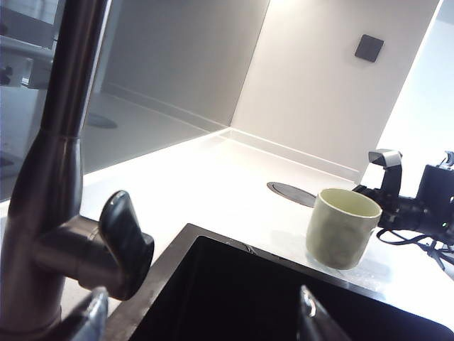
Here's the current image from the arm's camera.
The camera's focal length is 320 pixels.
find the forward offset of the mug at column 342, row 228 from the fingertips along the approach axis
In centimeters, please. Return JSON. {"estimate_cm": 29.0}
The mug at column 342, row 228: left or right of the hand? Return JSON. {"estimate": "right"}
